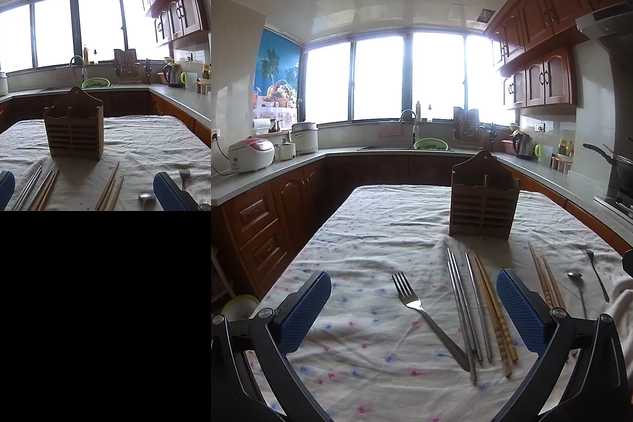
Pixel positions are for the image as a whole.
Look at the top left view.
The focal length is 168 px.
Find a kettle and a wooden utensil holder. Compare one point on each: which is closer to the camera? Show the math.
Kettle: at (175, 74), depth ≈ 143.0 cm
Wooden utensil holder: at (74, 125), depth ≈ 41.9 cm
Comparison: 41.9 < 143.0
Closer: wooden utensil holder
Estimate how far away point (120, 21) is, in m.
1.979
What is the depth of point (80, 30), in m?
2.088
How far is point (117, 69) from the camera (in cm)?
182.3
